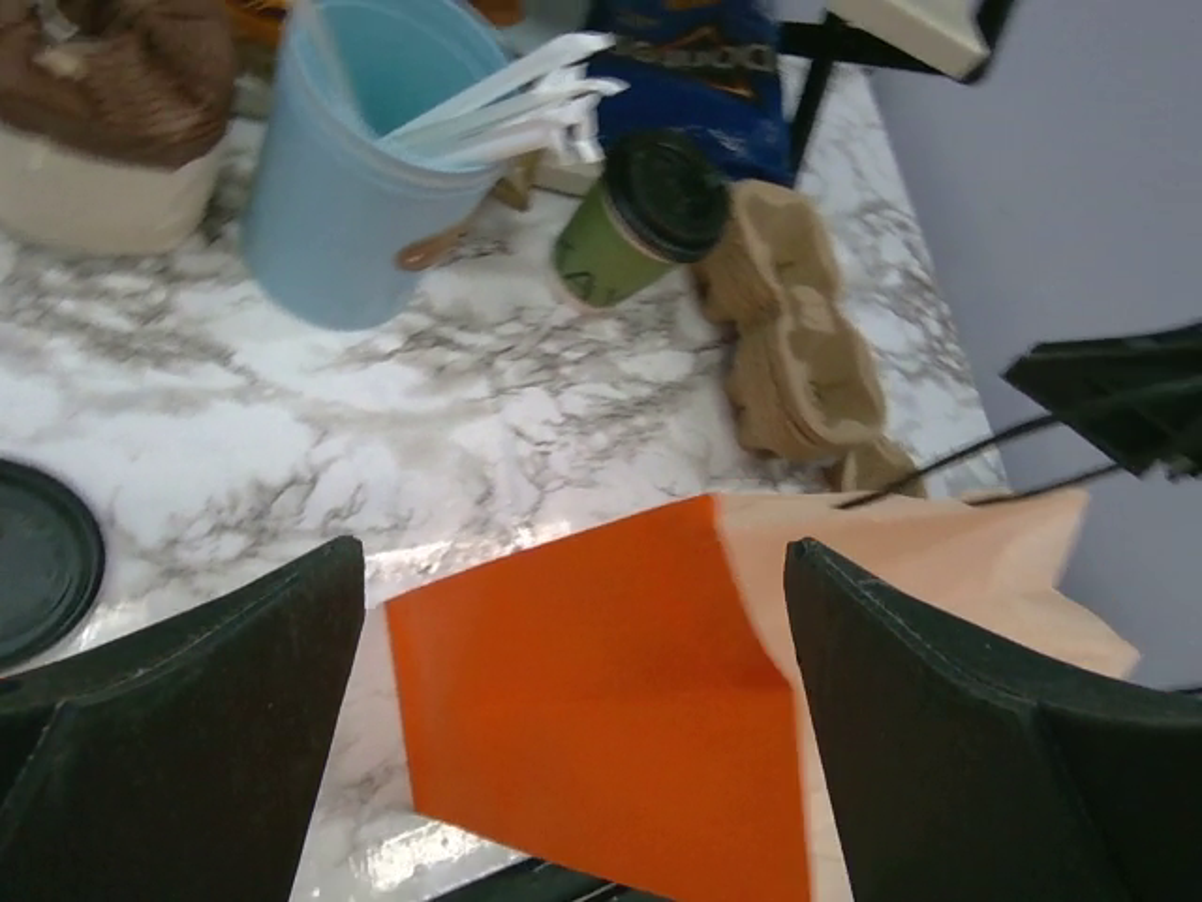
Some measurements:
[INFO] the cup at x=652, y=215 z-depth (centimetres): 43
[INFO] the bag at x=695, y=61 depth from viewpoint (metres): 0.57
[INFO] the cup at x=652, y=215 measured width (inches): 3
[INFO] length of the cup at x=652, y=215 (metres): 0.12
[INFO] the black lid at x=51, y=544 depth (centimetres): 32
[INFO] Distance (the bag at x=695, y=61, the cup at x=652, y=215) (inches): 9
